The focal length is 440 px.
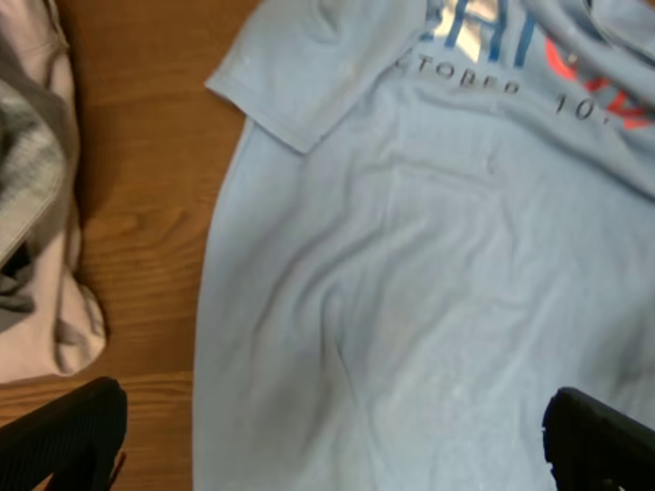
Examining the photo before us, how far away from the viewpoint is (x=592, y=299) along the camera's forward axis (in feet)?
1.086

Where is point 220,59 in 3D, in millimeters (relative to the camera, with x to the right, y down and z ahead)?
(-81, -142, 338)

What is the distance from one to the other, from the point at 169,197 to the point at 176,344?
11.2 cm

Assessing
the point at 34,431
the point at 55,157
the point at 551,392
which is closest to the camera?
the point at 34,431

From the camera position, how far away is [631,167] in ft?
1.079

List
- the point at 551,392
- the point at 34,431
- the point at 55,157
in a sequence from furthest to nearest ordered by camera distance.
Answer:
the point at 551,392 > the point at 55,157 > the point at 34,431

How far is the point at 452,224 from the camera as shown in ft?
1.095

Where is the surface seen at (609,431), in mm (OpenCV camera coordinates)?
(48, 32, 73)

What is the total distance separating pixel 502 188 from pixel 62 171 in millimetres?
295

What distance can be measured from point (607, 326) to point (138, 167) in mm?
378

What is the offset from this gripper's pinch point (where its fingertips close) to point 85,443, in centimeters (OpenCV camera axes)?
(-4.6, 0.3, -1.3)

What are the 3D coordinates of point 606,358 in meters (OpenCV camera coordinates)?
(0.214, 0.086, 0.331)

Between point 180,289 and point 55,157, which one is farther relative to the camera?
point 180,289

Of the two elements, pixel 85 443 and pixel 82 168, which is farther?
pixel 82 168

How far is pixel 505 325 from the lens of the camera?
0.333 metres

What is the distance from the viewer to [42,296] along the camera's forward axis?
29.6 centimetres

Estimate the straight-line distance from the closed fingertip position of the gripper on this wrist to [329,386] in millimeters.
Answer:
253

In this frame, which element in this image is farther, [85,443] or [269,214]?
[269,214]

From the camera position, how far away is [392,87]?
0.334m

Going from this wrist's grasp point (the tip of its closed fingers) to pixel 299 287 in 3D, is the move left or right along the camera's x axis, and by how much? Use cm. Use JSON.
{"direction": "left", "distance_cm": 2.2}

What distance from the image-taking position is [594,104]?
32.9 cm

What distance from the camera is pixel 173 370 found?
1.118 feet

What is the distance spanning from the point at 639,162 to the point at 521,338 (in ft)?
0.528

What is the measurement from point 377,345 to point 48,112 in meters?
0.259

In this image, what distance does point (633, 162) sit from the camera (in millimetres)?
329

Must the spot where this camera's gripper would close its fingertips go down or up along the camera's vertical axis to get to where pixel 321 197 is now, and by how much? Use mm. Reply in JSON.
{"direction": "up", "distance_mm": 71}

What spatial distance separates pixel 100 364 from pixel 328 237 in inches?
7.88
